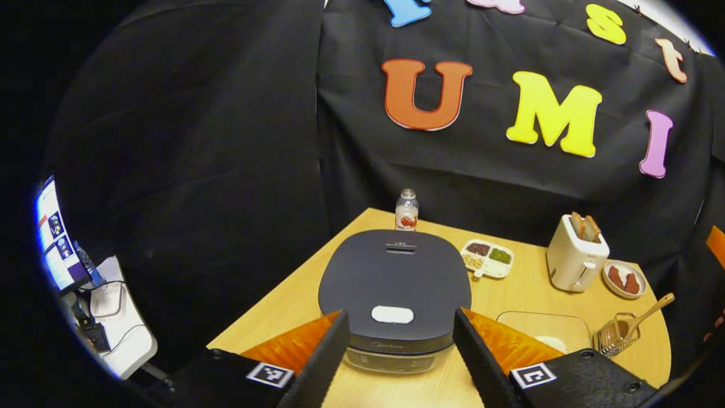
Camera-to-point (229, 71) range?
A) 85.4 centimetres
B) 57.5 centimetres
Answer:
B) 57.5 centimetres
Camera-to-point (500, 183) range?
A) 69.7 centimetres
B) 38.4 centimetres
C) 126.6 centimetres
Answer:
A) 69.7 centimetres
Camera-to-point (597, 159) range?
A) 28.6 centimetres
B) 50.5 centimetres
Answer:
B) 50.5 centimetres
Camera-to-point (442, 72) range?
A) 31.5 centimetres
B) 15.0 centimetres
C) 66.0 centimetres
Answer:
C) 66.0 centimetres
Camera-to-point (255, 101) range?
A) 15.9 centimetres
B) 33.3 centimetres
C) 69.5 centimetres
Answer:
C) 69.5 centimetres
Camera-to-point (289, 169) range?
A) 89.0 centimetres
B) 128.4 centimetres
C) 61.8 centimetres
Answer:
A) 89.0 centimetres
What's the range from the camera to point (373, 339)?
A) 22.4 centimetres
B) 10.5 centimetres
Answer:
A) 22.4 centimetres
